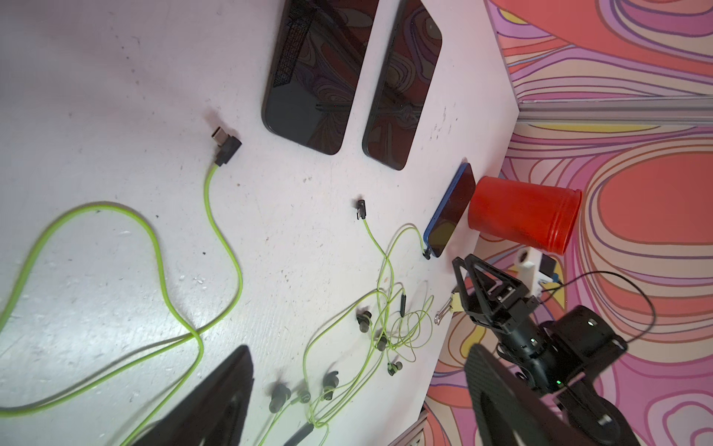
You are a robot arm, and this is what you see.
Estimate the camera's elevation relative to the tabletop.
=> 18.1 cm
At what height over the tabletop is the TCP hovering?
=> 13.0 cm
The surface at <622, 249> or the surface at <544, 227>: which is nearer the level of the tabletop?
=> The surface at <544, 227>
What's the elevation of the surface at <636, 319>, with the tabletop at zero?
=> 26.9 cm
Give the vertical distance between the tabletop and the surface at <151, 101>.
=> 0.0 cm
